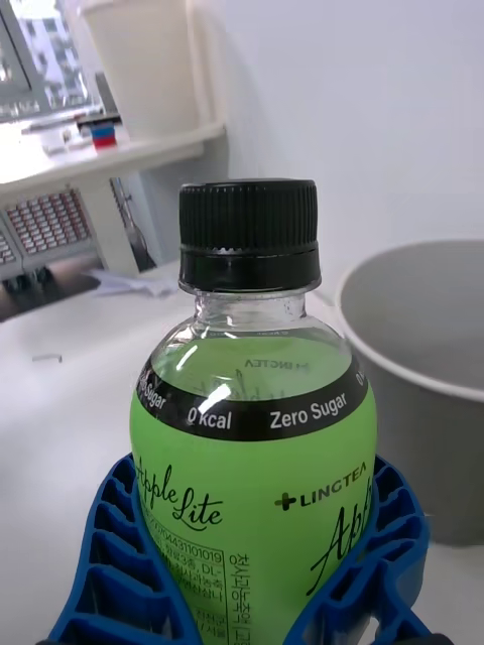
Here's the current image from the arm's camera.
How far off is the point at <235, 124> from whoever took this picture?
About 815 millimeters.
How far does the point at <235, 124> sit from the point at <208, 147>?
About 149 millimeters.
From where this photo was taken, how far away is the point at <208, 147>?
About 947 millimeters.
What's the distance from my viewpoint to the point at <283, 416>?
About 120 millimeters.
Distance of the point at <369, 202> from the lens?
About 607 millimeters.
How far off is the point at <407, 325> from whoever took this picture?
About 420 millimeters.
